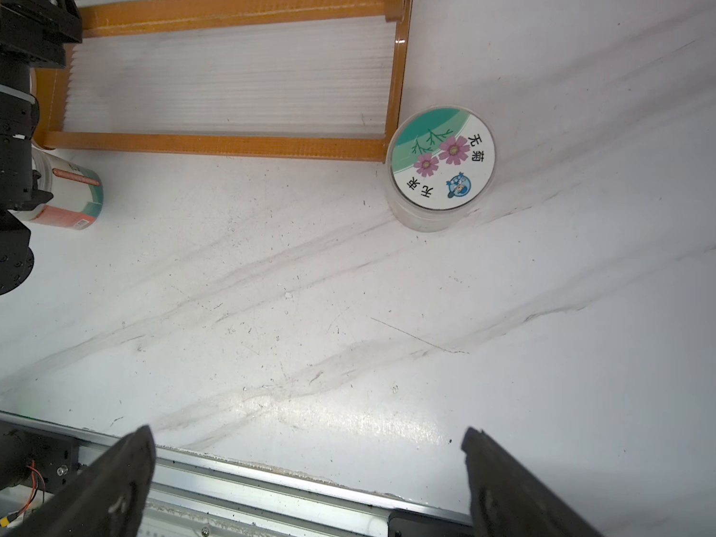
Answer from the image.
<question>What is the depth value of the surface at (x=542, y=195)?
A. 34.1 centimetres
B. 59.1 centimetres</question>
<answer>A</answer>
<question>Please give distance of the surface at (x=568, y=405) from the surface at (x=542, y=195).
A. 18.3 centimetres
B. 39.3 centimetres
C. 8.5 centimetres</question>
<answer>A</answer>
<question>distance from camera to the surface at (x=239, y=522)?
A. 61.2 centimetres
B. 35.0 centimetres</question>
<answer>B</answer>
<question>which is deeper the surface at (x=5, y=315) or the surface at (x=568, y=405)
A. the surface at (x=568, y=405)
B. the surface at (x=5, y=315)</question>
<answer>B</answer>
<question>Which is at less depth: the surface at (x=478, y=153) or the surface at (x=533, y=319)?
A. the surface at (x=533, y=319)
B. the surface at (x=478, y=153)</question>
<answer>B</answer>
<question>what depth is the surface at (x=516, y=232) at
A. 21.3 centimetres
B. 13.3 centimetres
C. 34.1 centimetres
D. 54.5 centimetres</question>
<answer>C</answer>
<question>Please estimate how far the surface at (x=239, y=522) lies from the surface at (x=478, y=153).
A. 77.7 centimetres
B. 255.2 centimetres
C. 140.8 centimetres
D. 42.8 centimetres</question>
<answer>D</answer>
